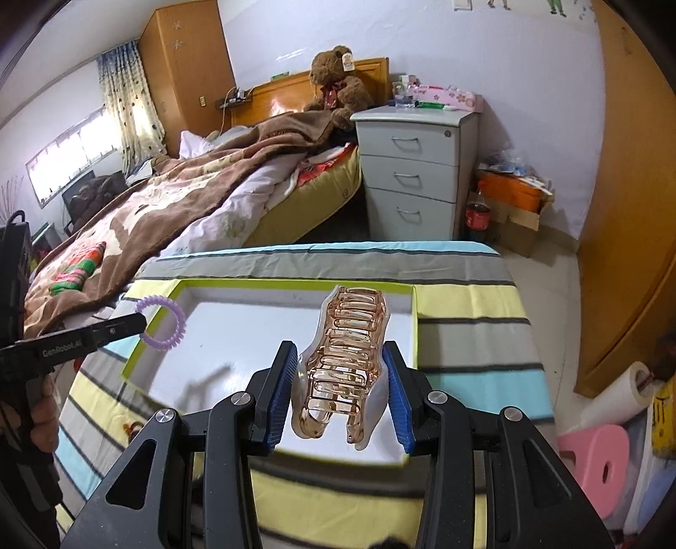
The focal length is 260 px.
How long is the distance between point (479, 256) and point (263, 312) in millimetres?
260

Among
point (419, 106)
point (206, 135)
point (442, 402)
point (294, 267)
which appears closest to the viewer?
point (442, 402)

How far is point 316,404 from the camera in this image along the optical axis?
96 mm

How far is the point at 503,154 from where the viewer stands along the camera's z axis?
87.2 centimetres

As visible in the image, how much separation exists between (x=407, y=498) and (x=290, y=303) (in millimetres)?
215

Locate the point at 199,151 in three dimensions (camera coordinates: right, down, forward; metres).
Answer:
(-0.928, -0.900, 1.431)

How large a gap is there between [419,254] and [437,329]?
4.37 inches

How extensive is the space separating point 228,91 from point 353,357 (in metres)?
2.424

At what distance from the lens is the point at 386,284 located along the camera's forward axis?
0.758ft

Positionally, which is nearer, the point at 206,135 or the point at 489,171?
the point at 489,171

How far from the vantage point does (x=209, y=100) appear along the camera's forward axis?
1.549 m

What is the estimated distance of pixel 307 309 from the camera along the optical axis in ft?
0.866

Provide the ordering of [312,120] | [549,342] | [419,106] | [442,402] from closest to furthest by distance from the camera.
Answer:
[442,402], [549,342], [419,106], [312,120]

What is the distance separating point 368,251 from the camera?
0.319m

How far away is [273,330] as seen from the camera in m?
0.251

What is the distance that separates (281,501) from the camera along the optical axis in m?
0.135

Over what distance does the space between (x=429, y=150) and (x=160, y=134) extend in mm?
2547

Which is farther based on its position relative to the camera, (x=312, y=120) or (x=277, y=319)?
(x=312, y=120)

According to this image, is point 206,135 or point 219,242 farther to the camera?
point 206,135

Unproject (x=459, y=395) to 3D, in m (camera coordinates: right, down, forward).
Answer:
(0.097, 0.088, 0.175)

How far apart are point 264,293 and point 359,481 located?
0.674ft

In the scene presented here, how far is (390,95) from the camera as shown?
100.4 cm

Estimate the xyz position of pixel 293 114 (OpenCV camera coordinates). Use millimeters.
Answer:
(-189, -748, 960)
